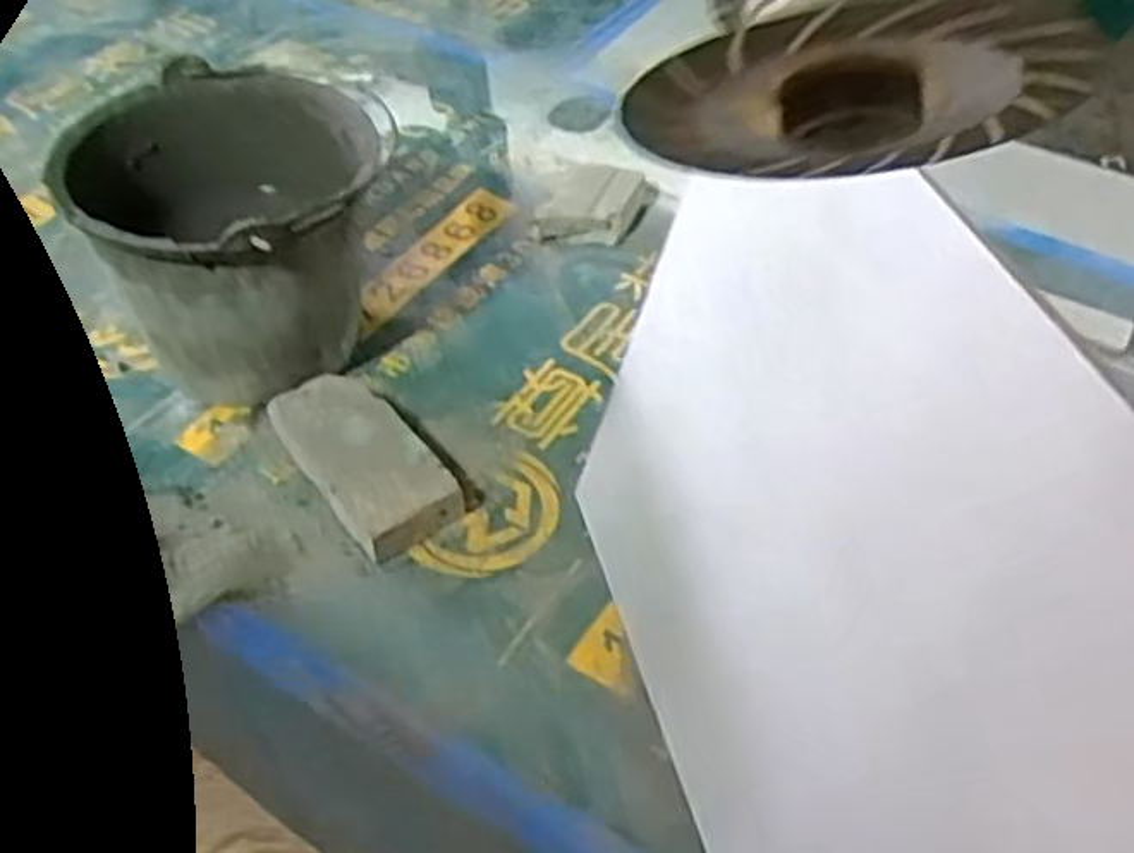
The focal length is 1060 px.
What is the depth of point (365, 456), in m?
1.037
